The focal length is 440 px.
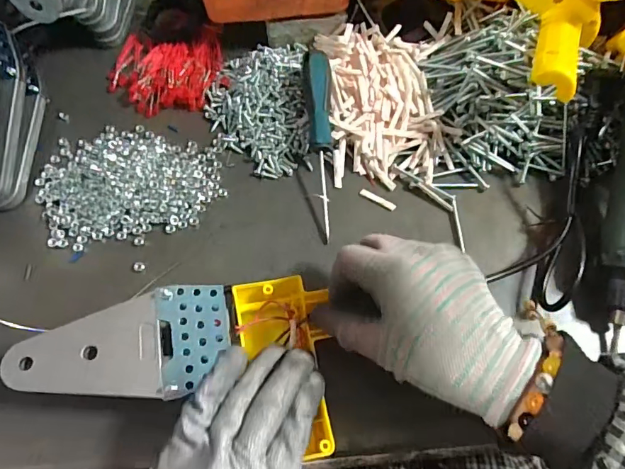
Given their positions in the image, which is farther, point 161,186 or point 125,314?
point 161,186

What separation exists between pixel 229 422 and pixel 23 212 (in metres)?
0.247

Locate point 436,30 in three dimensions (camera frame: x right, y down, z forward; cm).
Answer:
(11.2, -18.5, 40.2)

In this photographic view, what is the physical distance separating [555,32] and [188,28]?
320 millimetres

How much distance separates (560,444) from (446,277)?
0.313 feet

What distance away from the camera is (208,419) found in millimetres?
247

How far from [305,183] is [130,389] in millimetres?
199

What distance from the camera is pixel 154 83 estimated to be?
0.393 meters

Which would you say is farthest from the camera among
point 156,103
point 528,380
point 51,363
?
point 156,103

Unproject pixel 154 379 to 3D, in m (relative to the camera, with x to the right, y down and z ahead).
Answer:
(-0.096, 0.088, 0.270)

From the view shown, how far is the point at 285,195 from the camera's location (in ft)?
1.198

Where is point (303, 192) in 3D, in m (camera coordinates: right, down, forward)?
(-0.007, -0.035, 0.365)

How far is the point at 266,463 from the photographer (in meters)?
0.237

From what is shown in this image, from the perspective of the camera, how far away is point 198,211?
35.3 cm

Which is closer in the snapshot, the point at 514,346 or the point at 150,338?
the point at 514,346

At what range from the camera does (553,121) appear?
1.272 feet

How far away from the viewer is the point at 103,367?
27.1cm

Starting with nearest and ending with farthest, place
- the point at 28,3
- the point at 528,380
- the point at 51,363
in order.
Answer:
the point at 528,380, the point at 51,363, the point at 28,3

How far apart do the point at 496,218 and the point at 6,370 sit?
0.362 meters

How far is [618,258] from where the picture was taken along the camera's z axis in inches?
12.52

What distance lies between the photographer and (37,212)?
35.1 centimetres

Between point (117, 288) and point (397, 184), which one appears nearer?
point (117, 288)

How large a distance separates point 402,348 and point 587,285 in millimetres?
179
